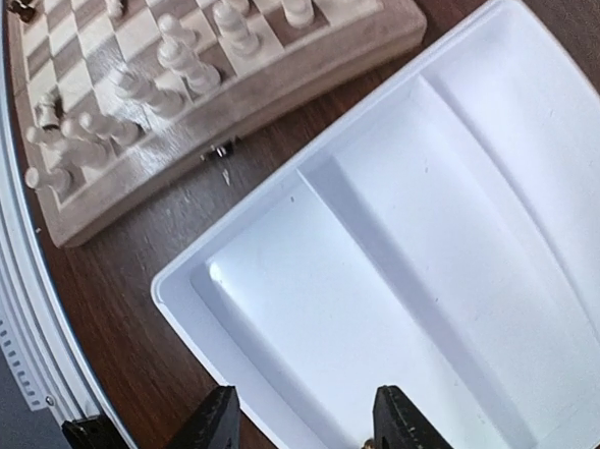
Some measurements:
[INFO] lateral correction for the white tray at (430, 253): right
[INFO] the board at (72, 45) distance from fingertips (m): 0.280
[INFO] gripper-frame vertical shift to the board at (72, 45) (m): up 0.129
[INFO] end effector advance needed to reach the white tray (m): 0.104
